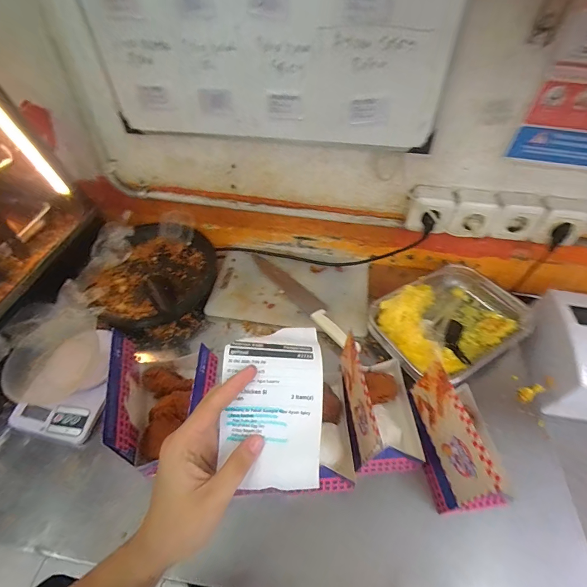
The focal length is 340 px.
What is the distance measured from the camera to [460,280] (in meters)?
0.79

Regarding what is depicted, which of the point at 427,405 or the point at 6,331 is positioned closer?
the point at 427,405

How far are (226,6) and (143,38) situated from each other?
159mm

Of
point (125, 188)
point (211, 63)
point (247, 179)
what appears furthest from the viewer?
point (125, 188)

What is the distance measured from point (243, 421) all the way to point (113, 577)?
0.461ft

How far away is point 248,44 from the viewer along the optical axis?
55.2 centimetres

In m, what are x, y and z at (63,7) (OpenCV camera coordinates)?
(-0.379, -0.470, 0.560)

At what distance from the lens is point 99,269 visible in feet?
2.37

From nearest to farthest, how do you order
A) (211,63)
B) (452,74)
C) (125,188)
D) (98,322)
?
(452,74)
(211,63)
(98,322)
(125,188)

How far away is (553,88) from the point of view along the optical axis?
1.811 ft

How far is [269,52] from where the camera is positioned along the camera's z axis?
55.5cm

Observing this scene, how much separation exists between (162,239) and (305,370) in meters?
0.67

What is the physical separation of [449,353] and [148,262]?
687 mm

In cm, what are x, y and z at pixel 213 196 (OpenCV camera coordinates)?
(-18.6, -22.7, 79.5)

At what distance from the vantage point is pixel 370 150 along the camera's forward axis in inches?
25.49

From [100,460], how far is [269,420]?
45.4cm

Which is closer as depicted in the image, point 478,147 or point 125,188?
point 478,147

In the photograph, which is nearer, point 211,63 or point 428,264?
point 211,63

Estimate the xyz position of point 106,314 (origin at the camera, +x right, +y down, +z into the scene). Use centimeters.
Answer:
(-35.8, 4.1, 65.3)

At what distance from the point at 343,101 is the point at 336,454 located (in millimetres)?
583

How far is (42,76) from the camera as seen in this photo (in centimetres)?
62.6

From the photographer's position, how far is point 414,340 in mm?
643

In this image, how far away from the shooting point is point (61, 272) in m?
0.72
